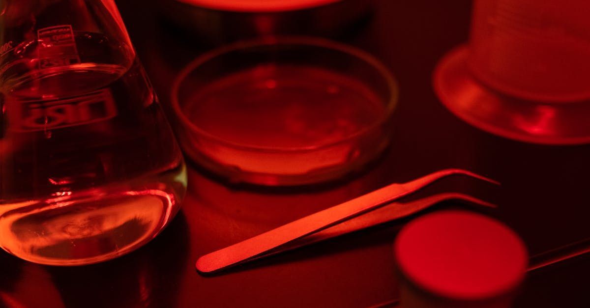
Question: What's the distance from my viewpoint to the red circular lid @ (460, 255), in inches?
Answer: Around 10.1 inches.

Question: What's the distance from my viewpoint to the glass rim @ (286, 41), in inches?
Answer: Around 16.7 inches.

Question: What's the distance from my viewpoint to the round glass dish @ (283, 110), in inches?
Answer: Around 15.9 inches.

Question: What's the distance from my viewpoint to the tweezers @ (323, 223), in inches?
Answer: Around 12.7 inches.

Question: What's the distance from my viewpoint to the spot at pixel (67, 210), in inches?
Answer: Around 12.3 inches.

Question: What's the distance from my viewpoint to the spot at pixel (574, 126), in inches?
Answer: Around 15.0 inches.

